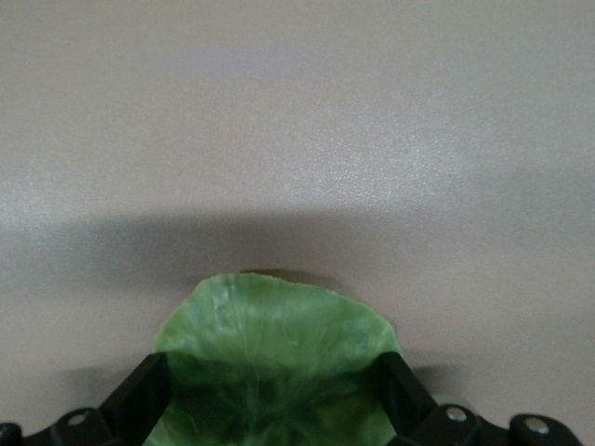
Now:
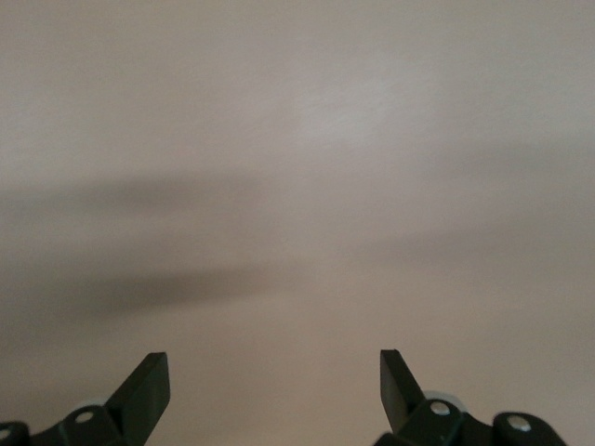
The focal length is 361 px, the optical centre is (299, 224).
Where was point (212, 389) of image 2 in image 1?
out of view
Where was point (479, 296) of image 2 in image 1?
out of view
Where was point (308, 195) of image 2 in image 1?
out of view
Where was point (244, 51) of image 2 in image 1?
out of view
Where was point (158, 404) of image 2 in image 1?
on the gripper
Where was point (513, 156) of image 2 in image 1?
[477, 267]
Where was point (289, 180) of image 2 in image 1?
out of view
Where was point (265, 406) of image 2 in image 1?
out of view
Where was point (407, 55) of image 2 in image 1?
[146, 28]
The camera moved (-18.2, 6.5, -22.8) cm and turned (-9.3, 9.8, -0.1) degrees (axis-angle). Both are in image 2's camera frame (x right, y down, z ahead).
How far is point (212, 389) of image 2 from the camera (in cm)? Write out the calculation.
Same point in image 1: out of view, so can't triangulate
Estimated depth ≈ 38.1 cm
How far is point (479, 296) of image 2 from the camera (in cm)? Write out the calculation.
Same point in image 1: out of view, so can't triangulate
Estimated depth ≈ 40.6 cm
